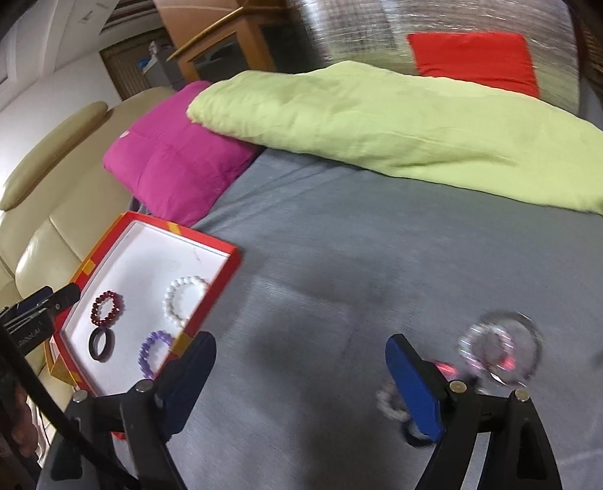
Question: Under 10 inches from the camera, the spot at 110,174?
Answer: no

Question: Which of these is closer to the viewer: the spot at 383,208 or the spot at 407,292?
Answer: the spot at 407,292

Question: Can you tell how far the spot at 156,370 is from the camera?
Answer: 8.5 inches

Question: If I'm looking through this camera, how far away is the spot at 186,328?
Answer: 8.8 inches

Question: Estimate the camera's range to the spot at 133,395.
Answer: 2.2 inches

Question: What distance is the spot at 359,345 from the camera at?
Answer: 7.5 inches

